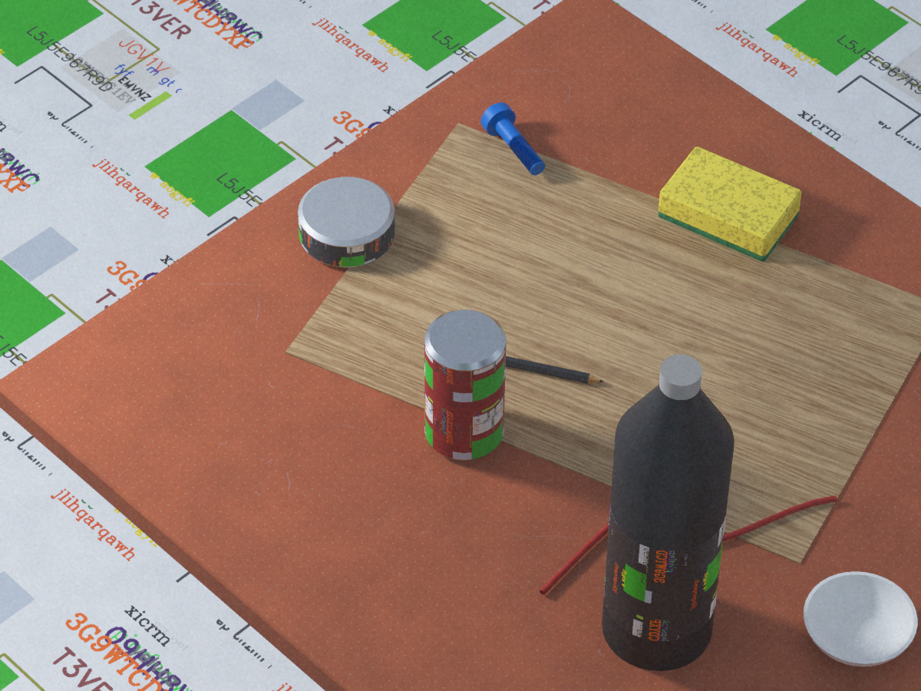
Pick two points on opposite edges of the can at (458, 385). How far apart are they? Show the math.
Real size ~ 6.5 cm
Opposite edges: (424, 385), (504, 385)
Apparent size = 504 - 424 = 80 px
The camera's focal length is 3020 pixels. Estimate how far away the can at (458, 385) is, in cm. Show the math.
Distance = focal length * real size / apparent size = 3020 * 6.5 / 80 = 245.4 cm
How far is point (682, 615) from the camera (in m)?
2.322
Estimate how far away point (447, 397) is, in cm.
245.0
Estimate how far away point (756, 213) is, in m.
2.657
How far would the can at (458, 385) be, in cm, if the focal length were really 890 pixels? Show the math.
Distance = focal length * real size / apparent size = 890 * 6.5 / 80 = 72.3 cm
